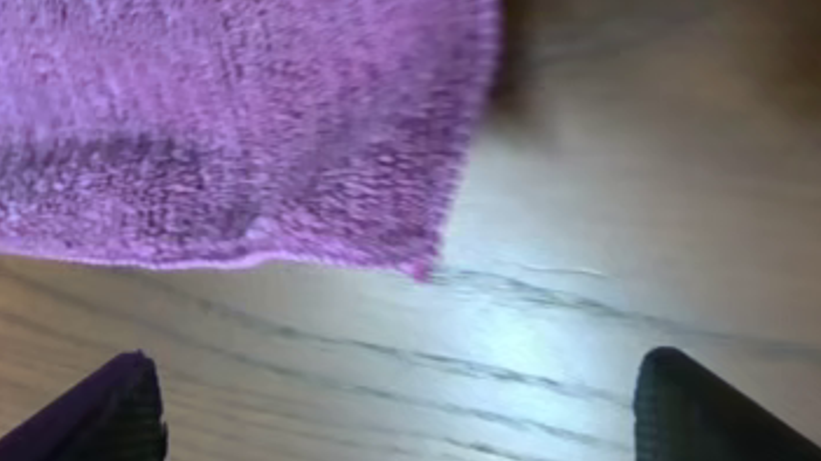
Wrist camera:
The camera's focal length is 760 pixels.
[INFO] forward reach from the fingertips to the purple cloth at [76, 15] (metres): 0.102
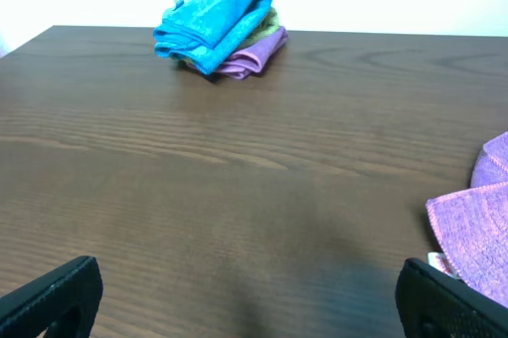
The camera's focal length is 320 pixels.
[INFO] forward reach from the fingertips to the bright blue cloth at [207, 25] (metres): 0.361
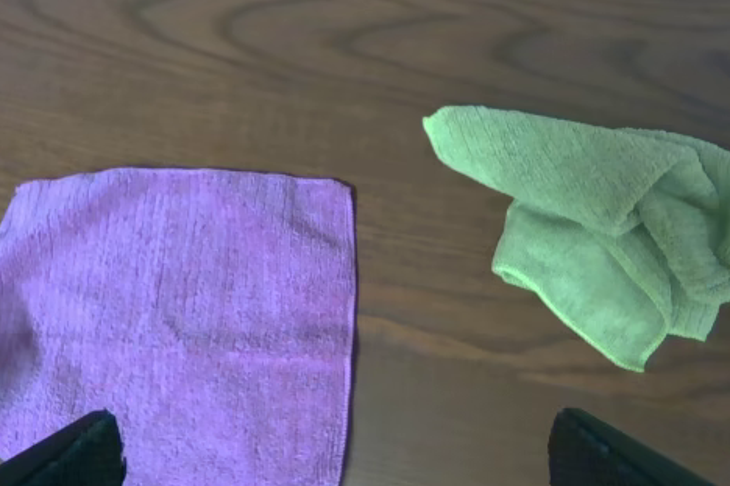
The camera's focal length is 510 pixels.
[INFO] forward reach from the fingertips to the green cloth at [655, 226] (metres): 0.245
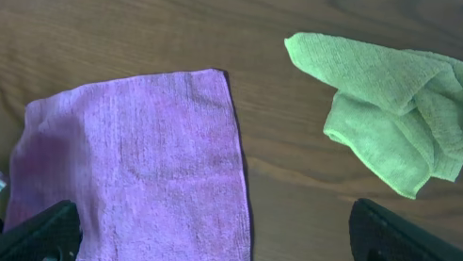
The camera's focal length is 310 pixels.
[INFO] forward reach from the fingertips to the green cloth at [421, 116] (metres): 0.240
